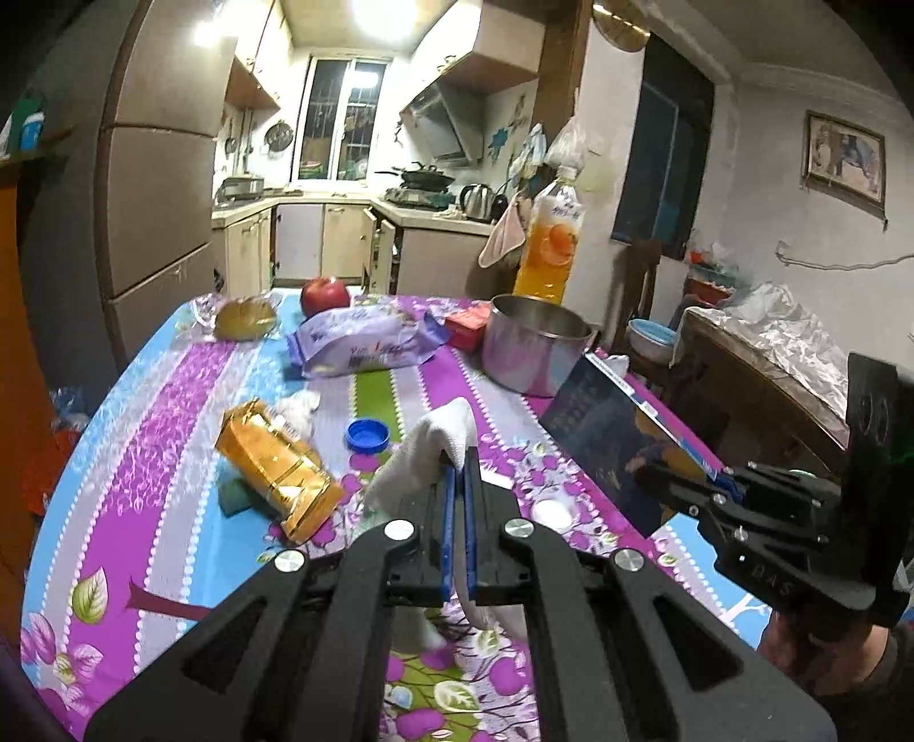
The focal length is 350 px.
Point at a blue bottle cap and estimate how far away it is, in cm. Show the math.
Location: (366, 434)
Endpoints: (345, 436), (389, 436)
Apparent size = 389 − 345 = 44 px
Physical size ≈ 4.1 cm
Depth = focal length × physical size ÷ apparent size = 350 × 4.1 ÷ 44 = 32.6 cm
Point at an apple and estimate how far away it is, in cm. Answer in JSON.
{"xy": [321, 294], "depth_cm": 47.2}
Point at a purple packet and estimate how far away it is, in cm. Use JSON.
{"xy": [350, 338], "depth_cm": 38.1}
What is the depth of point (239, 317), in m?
0.418
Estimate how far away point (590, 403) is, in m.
0.186
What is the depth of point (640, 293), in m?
1.652
